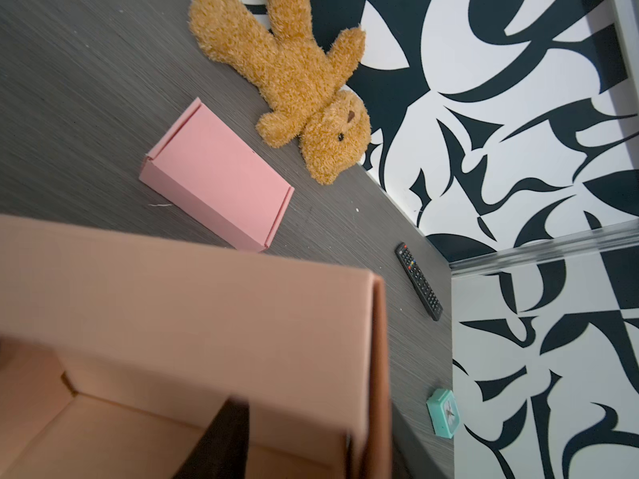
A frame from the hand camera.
Distance, please: fingertips to the teddy bear.
Answer: Approx. 422 millimetres
Along the approach axis only, how far from the fingertips to the pink box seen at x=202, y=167?
Answer: Approx. 240 millimetres
Check the wrist cam and decide if the hand goes up or down to aim at the pink box.
Answer: Up
My fingers vs the pink box: how far apart, left to right?
Answer: 115 millimetres to the left
